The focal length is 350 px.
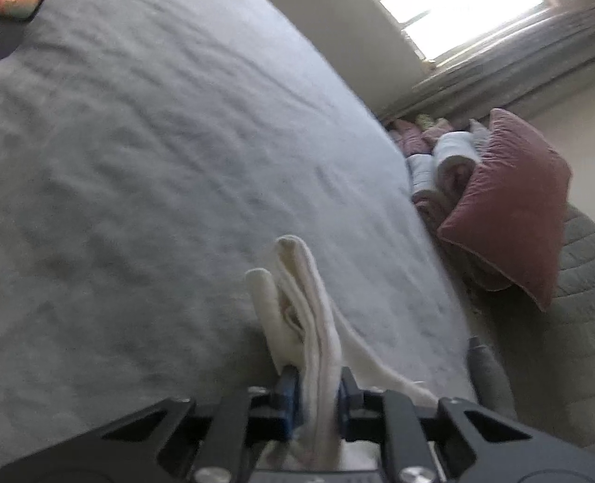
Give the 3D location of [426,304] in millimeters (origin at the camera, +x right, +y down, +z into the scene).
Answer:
(220, 104, 561)

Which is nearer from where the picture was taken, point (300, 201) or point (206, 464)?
point (206, 464)

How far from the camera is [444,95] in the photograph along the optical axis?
208.3 centimetres

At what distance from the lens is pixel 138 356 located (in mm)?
139

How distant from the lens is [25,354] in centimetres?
9.7

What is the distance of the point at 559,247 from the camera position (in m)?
0.826

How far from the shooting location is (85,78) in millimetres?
196

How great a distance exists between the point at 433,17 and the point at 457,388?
261.1 cm

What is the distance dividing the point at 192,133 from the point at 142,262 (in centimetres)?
14.2

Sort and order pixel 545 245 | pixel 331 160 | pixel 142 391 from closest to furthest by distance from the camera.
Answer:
pixel 142 391, pixel 331 160, pixel 545 245

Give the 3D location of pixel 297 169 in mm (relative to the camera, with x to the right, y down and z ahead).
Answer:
(-1, -86, 409)

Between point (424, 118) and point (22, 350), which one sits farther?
point (424, 118)

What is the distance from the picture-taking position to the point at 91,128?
0.182 metres

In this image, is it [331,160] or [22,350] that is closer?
[22,350]

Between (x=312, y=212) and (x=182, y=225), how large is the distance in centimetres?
19.2

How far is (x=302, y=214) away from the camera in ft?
1.161

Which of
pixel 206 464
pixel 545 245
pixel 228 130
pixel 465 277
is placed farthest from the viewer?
pixel 465 277

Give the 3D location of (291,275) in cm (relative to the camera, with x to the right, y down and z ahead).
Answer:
(-0.3, 1.7, 17.7)

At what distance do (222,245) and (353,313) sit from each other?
0.514ft

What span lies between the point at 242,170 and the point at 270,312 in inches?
6.70

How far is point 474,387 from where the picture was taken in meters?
0.567

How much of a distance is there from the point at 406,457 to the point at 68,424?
0.117 m

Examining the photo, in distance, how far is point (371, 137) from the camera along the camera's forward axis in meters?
1.050
